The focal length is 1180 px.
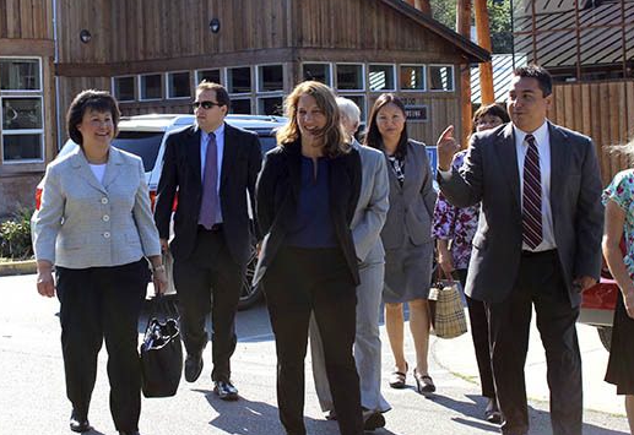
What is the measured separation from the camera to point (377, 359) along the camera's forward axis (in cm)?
695

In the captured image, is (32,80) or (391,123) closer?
(391,123)

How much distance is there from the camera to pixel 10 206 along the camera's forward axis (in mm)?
20849

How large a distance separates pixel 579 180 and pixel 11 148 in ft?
54.3

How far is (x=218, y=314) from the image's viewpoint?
7.94 meters

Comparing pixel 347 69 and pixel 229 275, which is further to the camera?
pixel 347 69

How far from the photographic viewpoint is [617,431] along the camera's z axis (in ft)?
22.7

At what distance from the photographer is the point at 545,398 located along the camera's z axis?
7818 millimetres

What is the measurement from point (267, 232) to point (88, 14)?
727 inches

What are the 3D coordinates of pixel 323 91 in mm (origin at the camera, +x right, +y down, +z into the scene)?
(31, -641, 5975)

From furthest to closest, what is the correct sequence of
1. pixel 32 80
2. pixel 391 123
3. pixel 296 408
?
pixel 32 80, pixel 391 123, pixel 296 408

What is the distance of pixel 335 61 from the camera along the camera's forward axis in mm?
21821

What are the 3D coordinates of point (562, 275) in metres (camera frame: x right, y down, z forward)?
(1.27, 0.30, 6.08)

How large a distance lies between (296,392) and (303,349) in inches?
9.1

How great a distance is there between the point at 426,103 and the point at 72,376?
1707cm

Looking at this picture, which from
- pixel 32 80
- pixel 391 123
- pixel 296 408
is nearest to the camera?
pixel 296 408

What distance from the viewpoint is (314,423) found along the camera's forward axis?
7.19m

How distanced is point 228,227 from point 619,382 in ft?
9.93

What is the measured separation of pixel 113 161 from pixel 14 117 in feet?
49.4

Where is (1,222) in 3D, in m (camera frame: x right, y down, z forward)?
(-5.34, 0.08, 20.00)

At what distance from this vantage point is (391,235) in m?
7.88

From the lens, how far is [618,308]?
582 centimetres

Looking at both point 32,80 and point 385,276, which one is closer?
point 385,276
